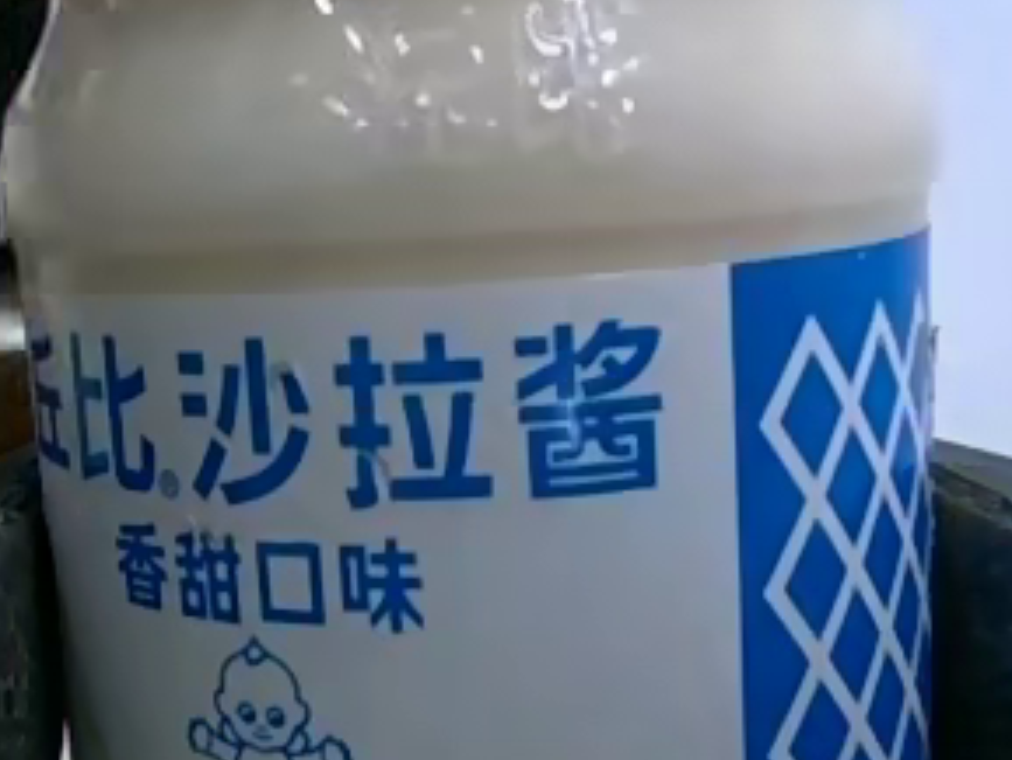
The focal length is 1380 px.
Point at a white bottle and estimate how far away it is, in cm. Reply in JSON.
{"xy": [470, 141], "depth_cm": 6.1}
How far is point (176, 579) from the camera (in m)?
0.071
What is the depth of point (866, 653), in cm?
7.0
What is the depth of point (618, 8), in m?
0.063
